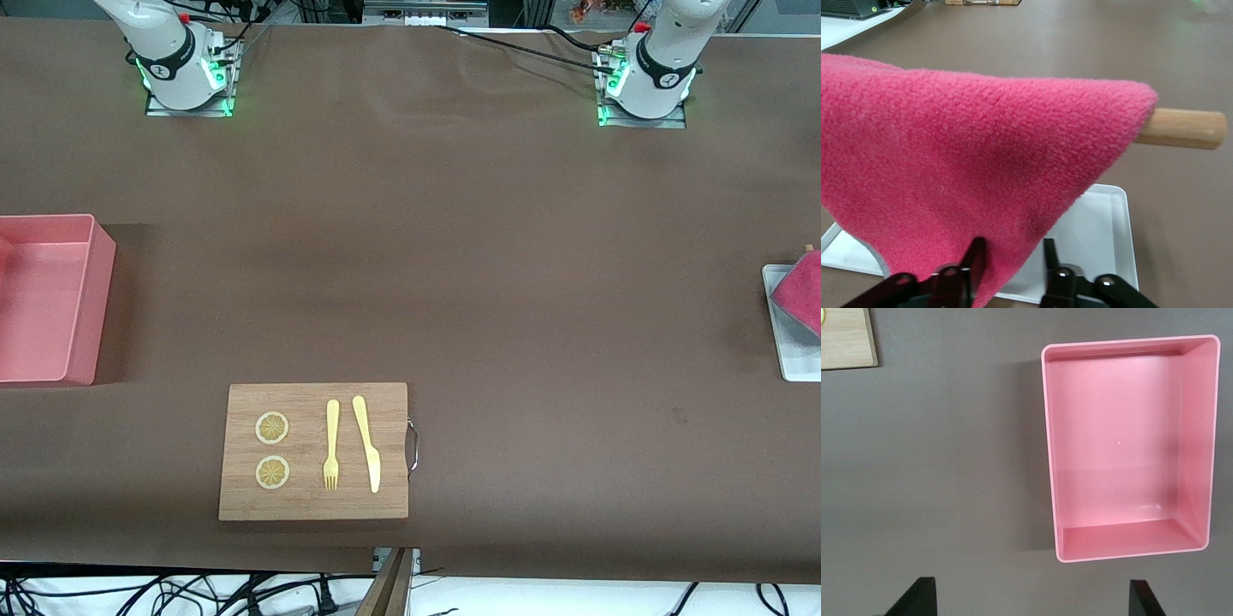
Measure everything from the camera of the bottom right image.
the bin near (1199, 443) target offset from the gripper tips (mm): right 233, then up 55, then forward 349
